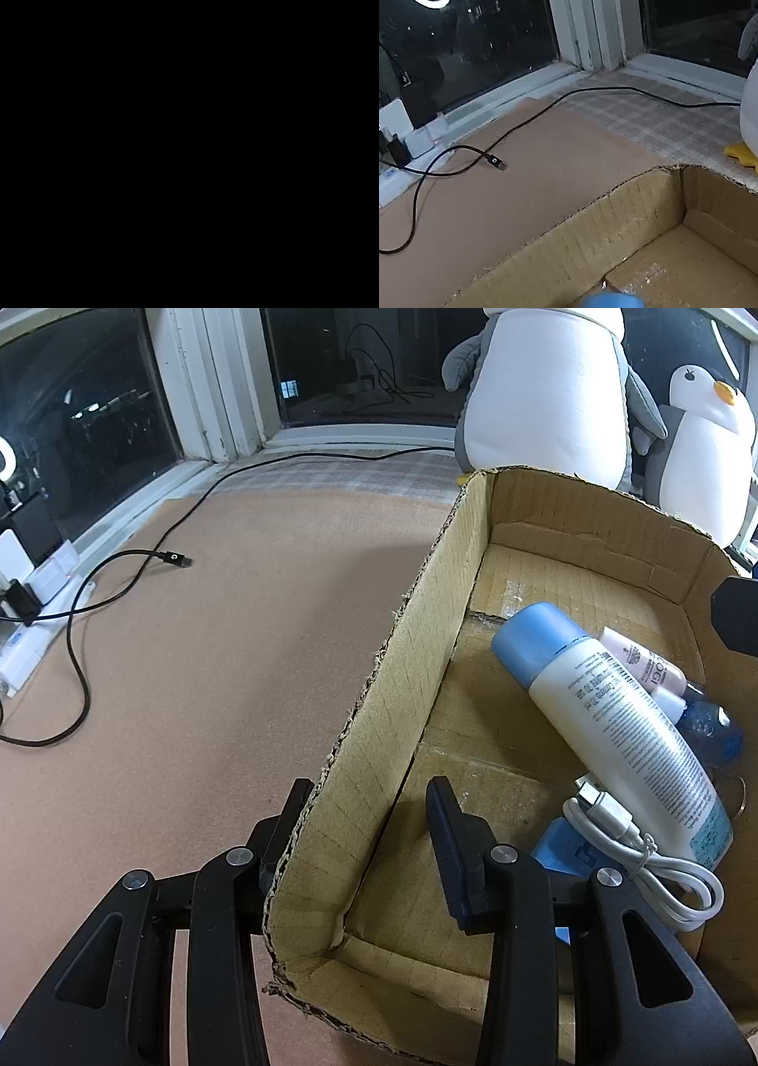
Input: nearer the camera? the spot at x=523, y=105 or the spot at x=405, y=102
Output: the spot at x=405, y=102
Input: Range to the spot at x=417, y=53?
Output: 49.7 centimetres
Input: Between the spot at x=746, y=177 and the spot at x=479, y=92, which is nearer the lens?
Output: the spot at x=746, y=177
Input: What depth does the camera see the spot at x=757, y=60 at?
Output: 28.7 centimetres
